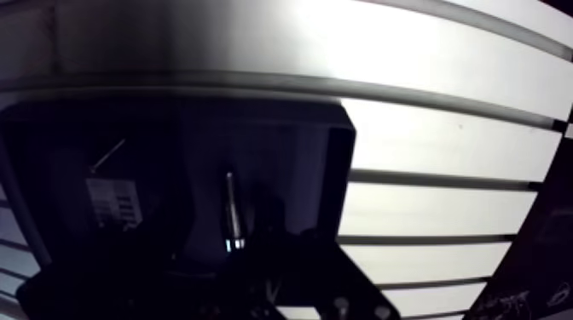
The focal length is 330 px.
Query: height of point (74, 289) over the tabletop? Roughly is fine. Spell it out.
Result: ninety-seven millimetres
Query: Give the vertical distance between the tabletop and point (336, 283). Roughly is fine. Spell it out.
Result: eighty-nine millimetres
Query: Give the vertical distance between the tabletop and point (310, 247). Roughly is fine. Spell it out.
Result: sixty-eight millimetres
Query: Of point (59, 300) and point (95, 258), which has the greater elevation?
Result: point (59, 300)
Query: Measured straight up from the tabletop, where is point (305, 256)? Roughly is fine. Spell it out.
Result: seventy-two millimetres
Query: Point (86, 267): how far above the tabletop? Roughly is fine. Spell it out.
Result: eighty-six millimetres
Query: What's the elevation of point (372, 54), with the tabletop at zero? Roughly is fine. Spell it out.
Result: zero millimetres
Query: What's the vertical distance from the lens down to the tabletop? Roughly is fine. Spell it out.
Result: one hundred fifty-seven millimetres
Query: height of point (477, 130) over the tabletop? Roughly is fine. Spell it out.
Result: zero millimetres
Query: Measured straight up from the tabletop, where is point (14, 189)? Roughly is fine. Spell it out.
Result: thirty millimetres
